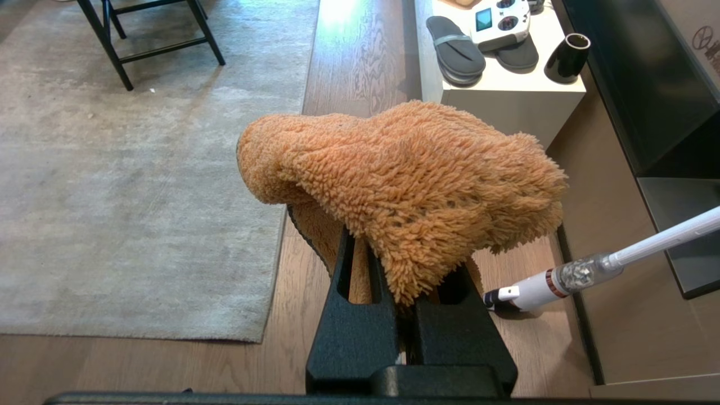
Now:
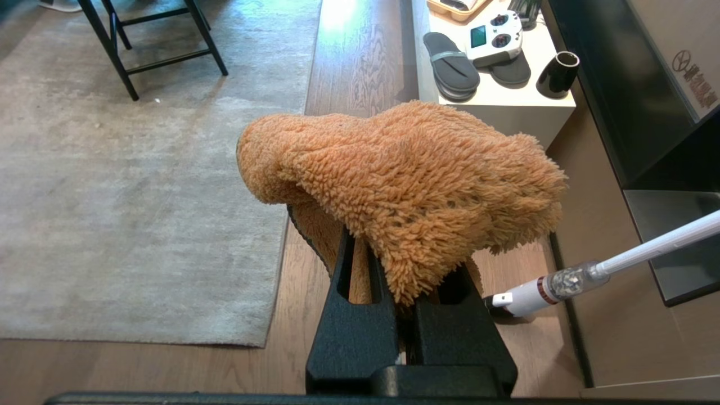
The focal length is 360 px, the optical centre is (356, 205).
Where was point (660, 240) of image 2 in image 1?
[679, 228]
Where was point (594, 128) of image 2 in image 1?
[605, 114]
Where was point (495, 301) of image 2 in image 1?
[501, 295]
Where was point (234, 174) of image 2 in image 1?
[231, 165]
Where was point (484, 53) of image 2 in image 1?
[490, 37]
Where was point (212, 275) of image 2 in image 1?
[207, 269]
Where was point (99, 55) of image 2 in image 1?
[93, 45]
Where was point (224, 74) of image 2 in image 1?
[221, 64]
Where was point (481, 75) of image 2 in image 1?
[487, 60]
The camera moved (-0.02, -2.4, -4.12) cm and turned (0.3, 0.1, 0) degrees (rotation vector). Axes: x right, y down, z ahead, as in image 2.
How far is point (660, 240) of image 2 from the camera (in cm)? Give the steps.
Match in image 1: (679, 228)
Lens distortion: too large to triangulate
Depth: about 72.2 cm
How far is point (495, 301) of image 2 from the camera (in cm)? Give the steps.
Match in image 1: (501, 295)
Lens distortion: small
Corrected for the turn = (501, 295) rotated by (-0.3, -0.1, 0) degrees = (500, 297)
Disparity in x = 500 - 495 = 5 px, too small to triangulate
Depth: about 102.9 cm
